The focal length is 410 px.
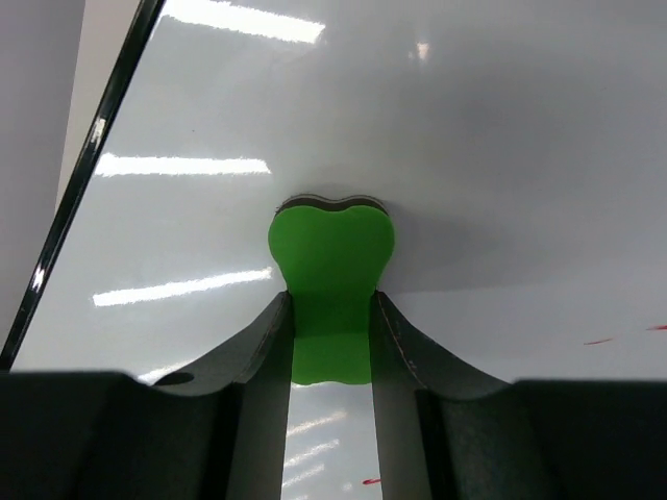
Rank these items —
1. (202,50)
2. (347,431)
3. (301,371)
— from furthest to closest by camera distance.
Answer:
(347,431), (301,371), (202,50)

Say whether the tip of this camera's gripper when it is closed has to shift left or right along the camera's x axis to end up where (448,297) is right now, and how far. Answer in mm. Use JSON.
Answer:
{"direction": "right", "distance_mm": 48}

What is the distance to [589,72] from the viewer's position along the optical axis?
0.11m

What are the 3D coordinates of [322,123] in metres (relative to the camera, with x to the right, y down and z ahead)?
(-0.004, -0.046, 0.142)

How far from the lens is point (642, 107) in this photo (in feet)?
0.38

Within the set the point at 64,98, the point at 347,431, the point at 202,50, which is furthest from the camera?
the point at 64,98

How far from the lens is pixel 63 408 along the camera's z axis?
33 mm

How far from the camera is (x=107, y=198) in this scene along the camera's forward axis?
0.15 metres

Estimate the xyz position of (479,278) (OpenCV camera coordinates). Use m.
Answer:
(0.059, 0.009, 0.164)

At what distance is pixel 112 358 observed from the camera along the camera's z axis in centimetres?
18.1

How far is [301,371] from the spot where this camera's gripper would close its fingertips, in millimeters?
31

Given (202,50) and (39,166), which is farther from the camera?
(39,166)

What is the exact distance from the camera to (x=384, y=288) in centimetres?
16.4

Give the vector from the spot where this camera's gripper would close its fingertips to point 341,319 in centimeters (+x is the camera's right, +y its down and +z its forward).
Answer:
(0.4, 0.5, -0.2)

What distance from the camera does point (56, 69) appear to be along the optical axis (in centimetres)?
48.6

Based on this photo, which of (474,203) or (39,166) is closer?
(474,203)

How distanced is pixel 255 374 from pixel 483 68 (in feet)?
0.35

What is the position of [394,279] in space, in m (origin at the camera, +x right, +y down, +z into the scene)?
(0.024, 0.010, 0.163)

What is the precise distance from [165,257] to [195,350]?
45mm

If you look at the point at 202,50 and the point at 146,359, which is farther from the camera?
the point at 146,359

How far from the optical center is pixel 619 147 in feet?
0.40

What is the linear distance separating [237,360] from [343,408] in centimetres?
11.3

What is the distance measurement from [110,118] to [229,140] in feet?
0.13

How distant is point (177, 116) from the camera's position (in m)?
0.14

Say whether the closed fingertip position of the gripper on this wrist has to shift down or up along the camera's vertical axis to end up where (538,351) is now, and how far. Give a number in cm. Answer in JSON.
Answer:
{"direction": "down", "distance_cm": 2.5}

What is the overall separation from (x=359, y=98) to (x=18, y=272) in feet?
1.93

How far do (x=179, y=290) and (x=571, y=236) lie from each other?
151 mm
